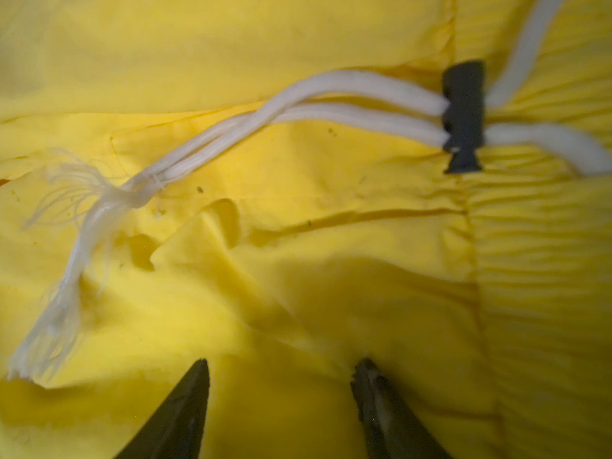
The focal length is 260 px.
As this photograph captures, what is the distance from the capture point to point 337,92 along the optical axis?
0.09 m

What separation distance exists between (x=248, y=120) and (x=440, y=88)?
6.3cm

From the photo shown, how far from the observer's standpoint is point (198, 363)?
3.36 inches

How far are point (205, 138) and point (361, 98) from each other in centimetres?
6.1

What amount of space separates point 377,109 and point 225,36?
0.07m

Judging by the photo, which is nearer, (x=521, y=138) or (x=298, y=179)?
(x=521, y=138)

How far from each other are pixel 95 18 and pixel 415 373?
0.647 ft

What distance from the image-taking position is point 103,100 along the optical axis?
0.11 meters

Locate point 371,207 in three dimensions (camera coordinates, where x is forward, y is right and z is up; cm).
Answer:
(9.1, 2.2, 0.7)

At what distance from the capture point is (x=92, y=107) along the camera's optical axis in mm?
116

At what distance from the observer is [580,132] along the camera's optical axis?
69 millimetres

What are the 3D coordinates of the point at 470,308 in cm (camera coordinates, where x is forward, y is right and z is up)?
(8.9, 5.3, -2.4)

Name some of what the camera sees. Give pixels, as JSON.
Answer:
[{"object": "black cord lock", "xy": [463, 115]}]

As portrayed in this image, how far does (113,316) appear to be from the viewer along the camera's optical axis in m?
0.12

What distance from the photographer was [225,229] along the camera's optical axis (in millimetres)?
104

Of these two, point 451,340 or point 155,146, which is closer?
point 451,340

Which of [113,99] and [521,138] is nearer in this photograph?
[521,138]

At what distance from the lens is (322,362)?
106 millimetres
